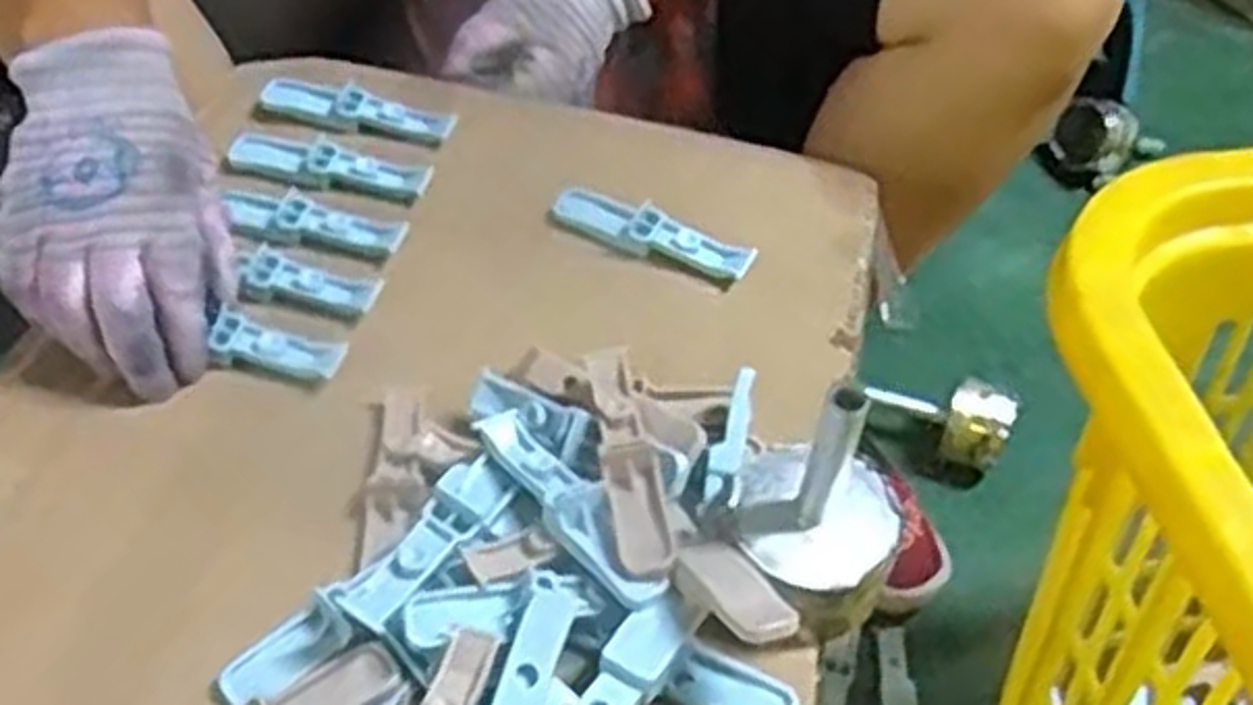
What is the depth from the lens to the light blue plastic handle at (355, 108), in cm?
67.9
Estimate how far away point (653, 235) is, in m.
0.61
